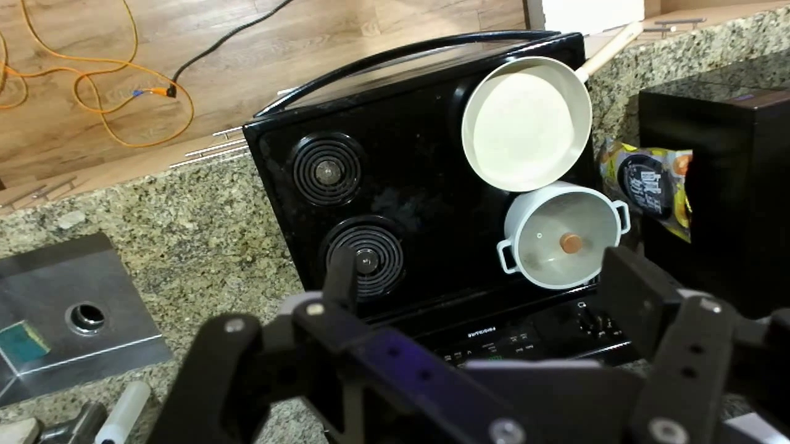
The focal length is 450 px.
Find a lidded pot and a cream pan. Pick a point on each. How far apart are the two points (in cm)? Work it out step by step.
Lidded pot: at (543, 246), depth ≈ 103.3 cm
Cream pan: at (524, 130), depth ≈ 100.7 cm
Offset in the image plane ≈ 26.6 cm
Depth offset = 103.3 - 100.7 = 2.6 cm
Straight-line distance = √(offset in the image plane² + depth offset²) = √(26.6² + 2.6²) = 26.7 cm
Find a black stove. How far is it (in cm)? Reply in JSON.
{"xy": [426, 203], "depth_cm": 105.5}
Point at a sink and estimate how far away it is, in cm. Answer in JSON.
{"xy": [56, 296], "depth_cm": 117.2}
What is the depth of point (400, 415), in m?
0.08
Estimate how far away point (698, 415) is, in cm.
7.3
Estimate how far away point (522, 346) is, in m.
0.97
